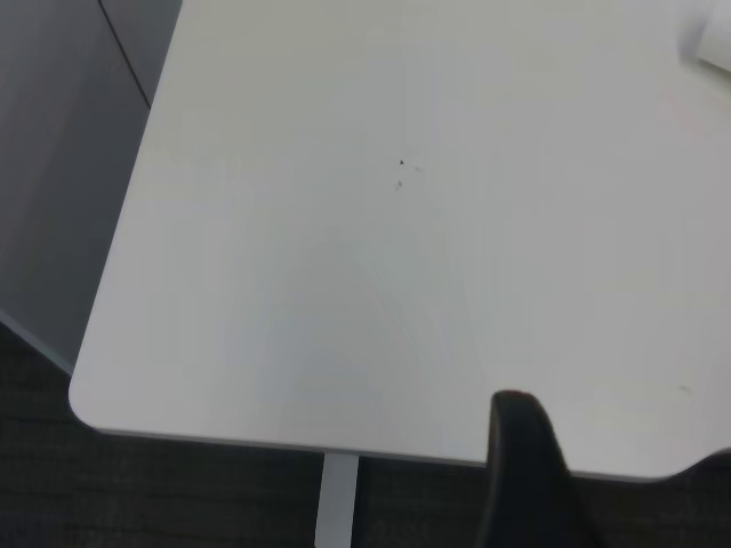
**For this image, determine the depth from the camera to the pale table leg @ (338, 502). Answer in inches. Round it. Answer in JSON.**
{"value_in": 58}

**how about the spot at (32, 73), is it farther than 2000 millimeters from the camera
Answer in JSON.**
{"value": false}

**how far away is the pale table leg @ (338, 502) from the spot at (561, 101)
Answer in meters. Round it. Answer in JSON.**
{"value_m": 1.09}

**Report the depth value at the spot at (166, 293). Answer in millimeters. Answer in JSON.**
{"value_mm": 546}

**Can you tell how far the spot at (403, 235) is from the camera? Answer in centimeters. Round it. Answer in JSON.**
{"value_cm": 56}

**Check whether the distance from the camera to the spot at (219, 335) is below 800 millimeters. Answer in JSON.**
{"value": true}

